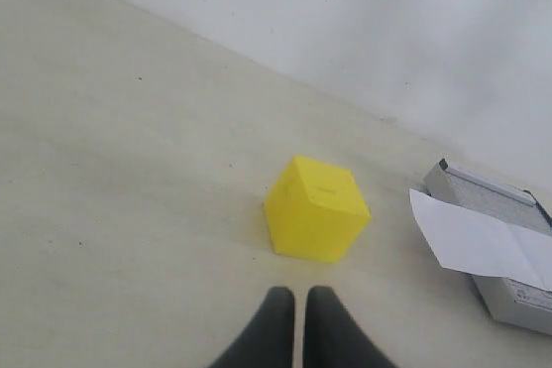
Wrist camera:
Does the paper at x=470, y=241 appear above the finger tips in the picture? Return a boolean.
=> True.
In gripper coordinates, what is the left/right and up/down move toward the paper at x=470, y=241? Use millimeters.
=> Move the gripper 181 mm to the right and 135 mm down.
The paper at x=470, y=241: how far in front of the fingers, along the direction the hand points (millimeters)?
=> 352 mm in the pointing direction.
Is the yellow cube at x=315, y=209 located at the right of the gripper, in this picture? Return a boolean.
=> true
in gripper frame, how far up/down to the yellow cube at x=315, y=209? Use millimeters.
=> It's 57 mm down.
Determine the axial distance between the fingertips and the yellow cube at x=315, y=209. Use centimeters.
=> Still 23.9 cm.
